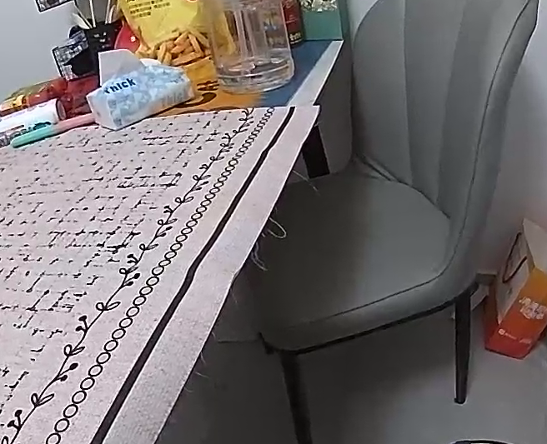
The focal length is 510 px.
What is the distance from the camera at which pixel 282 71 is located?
758 millimetres

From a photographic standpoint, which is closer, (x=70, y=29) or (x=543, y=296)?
(x=543, y=296)

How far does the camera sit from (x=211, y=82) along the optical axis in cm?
85.0

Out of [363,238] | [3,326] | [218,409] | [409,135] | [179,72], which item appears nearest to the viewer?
[3,326]

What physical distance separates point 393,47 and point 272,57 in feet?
1.13

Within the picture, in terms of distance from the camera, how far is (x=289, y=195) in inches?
42.63

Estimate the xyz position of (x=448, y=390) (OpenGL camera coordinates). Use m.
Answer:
(0.415, -0.380, -1.105)

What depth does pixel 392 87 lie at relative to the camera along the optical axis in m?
1.00

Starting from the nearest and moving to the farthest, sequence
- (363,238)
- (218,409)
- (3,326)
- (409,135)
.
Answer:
(3,326) < (363,238) < (409,135) < (218,409)

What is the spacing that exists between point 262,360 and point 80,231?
0.88 meters

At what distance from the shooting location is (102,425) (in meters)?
0.28

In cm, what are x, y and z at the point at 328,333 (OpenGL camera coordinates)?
(8.5, -17.1, -77.5)

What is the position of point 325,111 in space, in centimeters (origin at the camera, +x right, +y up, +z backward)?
(11.9, 25.4, -114.9)

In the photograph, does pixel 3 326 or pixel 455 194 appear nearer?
pixel 3 326

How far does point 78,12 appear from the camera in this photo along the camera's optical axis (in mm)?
1038

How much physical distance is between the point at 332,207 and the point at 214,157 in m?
0.48

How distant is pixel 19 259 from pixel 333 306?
476 mm

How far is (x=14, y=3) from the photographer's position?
1.21m

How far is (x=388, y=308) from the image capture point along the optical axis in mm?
781

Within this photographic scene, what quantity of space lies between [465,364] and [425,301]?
1.041 ft

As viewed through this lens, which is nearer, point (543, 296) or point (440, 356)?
point (543, 296)

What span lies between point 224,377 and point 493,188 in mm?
823

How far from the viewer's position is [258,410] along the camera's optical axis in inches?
44.97
